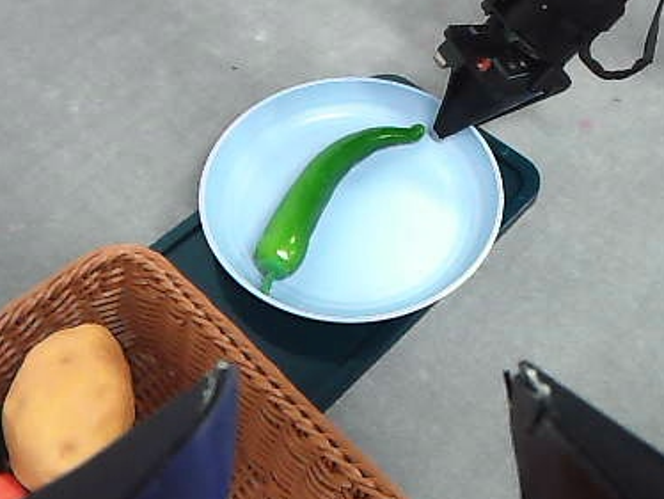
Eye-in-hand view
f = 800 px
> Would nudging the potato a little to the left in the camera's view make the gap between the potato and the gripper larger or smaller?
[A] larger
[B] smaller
[A]
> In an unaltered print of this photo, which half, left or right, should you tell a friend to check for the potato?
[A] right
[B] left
[B]
